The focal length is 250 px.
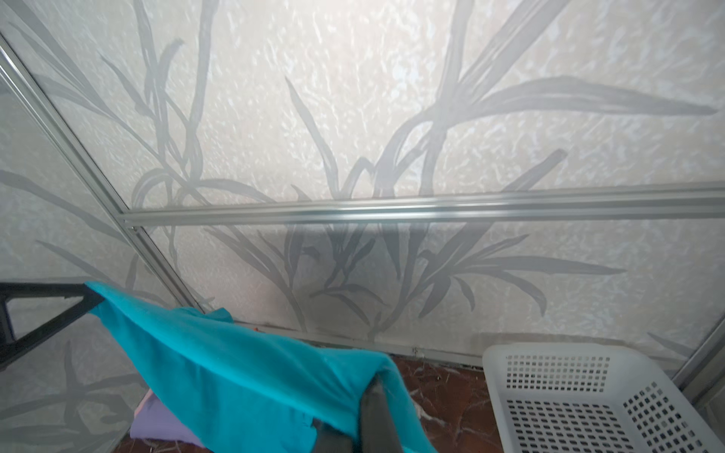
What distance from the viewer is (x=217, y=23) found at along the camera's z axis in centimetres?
37.1

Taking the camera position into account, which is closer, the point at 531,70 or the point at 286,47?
the point at 531,70

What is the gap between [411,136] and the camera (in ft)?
1.27

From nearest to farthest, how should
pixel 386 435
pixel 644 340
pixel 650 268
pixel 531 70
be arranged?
pixel 386 435
pixel 531 70
pixel 650 268
pixel 644 340

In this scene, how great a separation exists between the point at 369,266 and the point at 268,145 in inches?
12.01

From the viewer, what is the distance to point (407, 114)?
14.60 inches

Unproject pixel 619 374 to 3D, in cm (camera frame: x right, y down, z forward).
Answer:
(47.3, 24.4, 45.3)

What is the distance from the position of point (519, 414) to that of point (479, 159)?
461 mm

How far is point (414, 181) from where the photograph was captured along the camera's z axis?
1.396 ft

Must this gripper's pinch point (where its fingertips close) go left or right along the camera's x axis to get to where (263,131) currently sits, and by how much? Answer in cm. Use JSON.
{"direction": "left", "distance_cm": 15.9}

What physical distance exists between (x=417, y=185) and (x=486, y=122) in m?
0.13

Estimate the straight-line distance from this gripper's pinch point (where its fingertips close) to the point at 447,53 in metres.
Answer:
0.36

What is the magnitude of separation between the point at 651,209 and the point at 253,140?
1.952ft

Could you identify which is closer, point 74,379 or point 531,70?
point 531,70

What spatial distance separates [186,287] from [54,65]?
57.3cm

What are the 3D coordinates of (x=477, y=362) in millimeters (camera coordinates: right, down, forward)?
(287, 292, 590)

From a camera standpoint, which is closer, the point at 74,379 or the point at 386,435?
the point at 386,435

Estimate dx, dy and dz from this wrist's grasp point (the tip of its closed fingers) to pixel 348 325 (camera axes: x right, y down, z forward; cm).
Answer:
(-1.3, 19.8, 59.4)

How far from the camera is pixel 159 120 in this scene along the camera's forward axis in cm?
49.5

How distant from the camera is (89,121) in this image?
21.41 inches

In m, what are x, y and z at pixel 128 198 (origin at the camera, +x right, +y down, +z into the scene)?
(-0.575, -0.069, 0.651)

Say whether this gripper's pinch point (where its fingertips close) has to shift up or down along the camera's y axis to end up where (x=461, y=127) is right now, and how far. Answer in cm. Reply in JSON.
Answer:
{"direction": "up", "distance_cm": 18.3}

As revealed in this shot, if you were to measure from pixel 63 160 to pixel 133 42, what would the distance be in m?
0.36

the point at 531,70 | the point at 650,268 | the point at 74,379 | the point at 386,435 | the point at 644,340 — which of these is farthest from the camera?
the point at 74,379

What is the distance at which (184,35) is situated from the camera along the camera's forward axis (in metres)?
0.39

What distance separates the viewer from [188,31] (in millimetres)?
388

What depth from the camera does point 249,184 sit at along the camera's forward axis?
1.723ft
